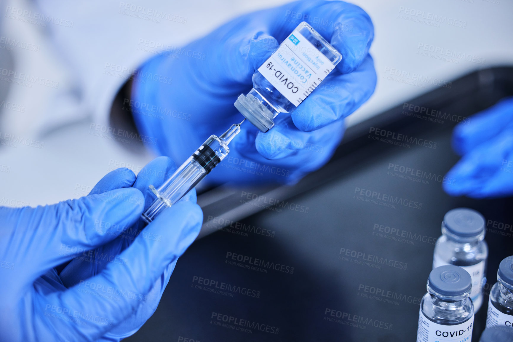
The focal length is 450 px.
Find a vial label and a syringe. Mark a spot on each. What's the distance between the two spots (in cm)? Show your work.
Vial label: at (296, 68), depth: about 21.8 cm
Syringe: at (191, 172), depth: about 23.1 cm
Gap across the image: about 7.3 cm
Depth gap = 23.1 - 21.8 = 1.3 cm
Straight-line distance = sqrt(gap across the image^2 + depth gap^2) = sqrt(7.3^2 + 1.3^2) = 7.4 cm
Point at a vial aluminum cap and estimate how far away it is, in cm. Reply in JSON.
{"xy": [450, 280], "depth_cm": 18.5}
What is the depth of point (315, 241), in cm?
26.5
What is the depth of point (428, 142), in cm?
31.8
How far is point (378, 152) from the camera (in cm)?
31.1
